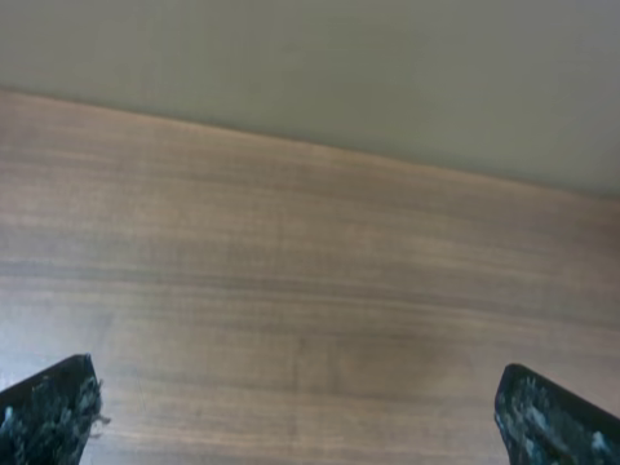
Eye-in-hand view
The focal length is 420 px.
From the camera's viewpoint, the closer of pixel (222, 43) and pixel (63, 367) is pixel (63, 367).
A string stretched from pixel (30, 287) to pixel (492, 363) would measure 43.1cm.
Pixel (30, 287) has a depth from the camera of 35.7cm.
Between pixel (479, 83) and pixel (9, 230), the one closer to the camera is pixel (9, 230).
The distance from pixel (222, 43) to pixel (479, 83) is 31.1cm.
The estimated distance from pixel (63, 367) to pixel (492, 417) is 38.3cm.
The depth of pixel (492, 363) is 40.7cm.
